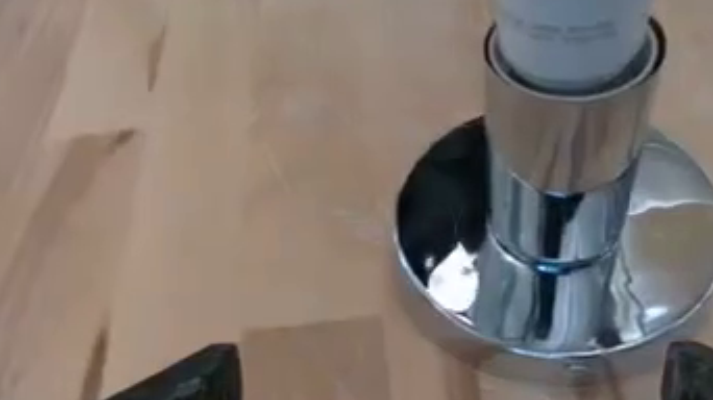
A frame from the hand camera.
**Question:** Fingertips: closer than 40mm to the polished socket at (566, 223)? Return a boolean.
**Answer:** false

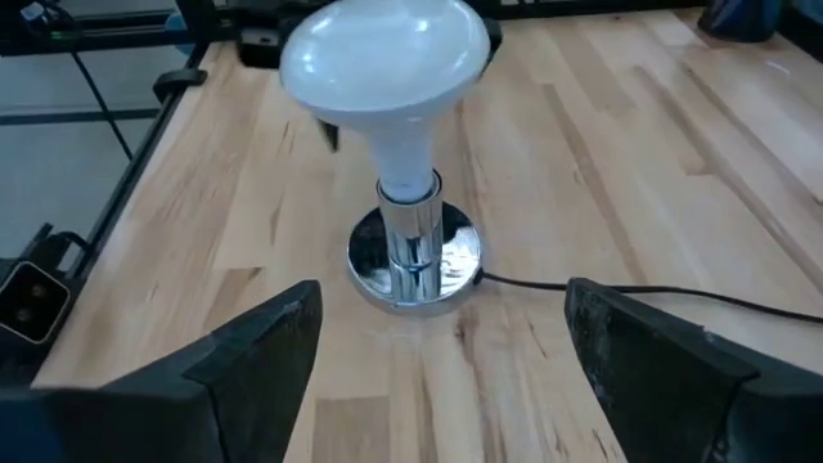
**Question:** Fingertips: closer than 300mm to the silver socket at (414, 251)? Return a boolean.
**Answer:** true

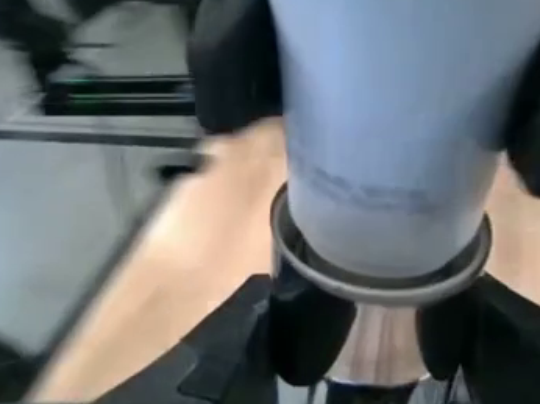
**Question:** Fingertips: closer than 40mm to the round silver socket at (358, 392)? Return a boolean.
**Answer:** true

